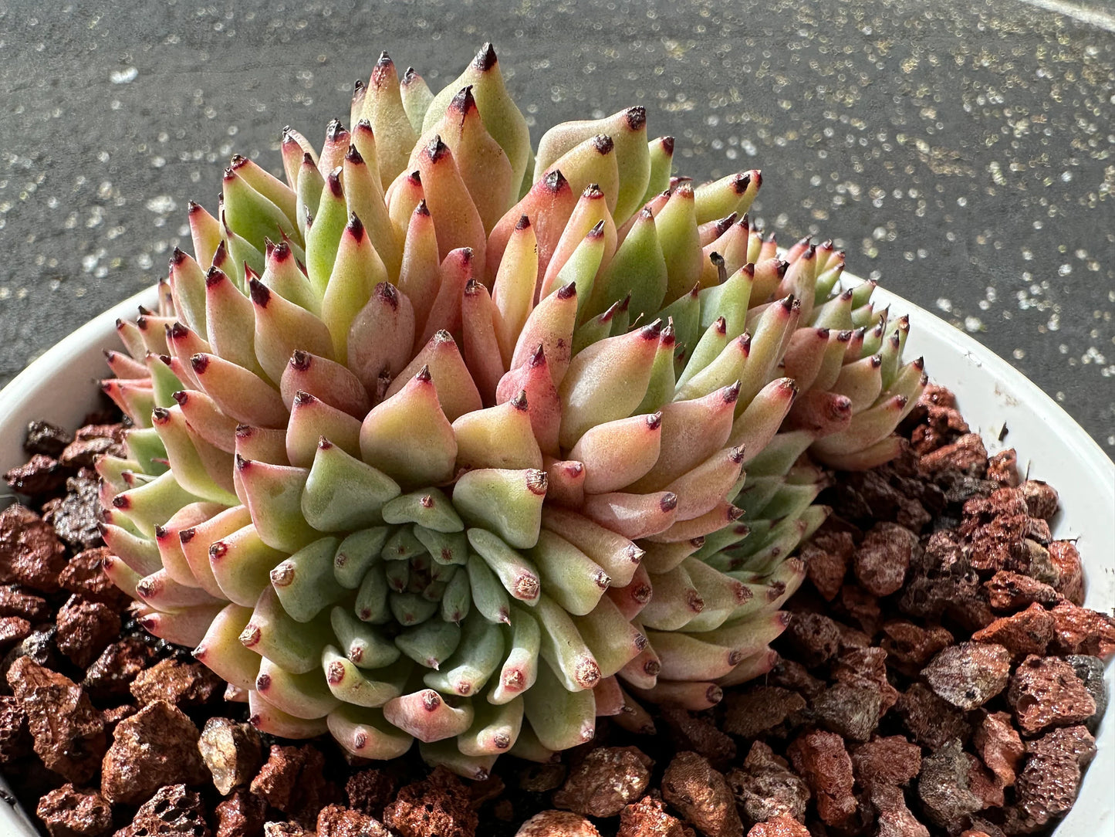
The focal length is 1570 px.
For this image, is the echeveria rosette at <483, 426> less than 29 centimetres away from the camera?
yes
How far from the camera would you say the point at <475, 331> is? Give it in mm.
177 millimetres
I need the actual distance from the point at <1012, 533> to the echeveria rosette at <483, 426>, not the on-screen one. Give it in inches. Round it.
4 inches
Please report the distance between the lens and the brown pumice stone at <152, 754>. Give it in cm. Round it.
19 centimetres
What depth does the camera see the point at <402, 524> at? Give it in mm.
178 millimetres
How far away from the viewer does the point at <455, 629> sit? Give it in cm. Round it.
18 centimetres
